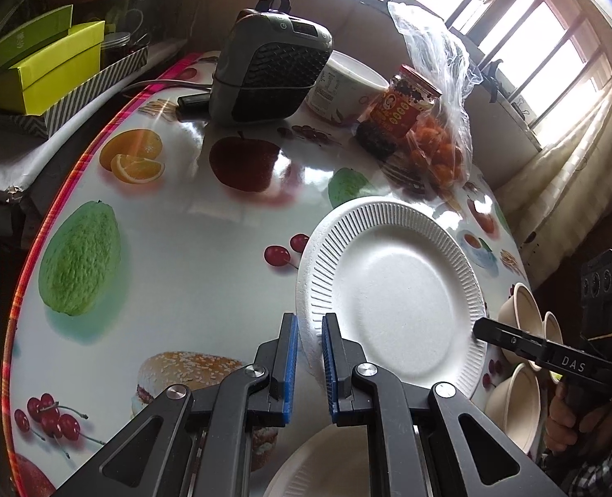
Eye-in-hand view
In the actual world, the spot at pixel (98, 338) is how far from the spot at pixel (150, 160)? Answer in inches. 6.2
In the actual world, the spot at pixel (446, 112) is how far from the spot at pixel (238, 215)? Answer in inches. 14.2
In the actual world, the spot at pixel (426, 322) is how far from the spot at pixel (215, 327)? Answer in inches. 5.7
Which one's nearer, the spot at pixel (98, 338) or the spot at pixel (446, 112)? spot at pixel (98, 338)
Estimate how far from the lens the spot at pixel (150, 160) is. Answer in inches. 7.5
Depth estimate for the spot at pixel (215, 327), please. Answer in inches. 6.0
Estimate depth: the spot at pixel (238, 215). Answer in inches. 7.9
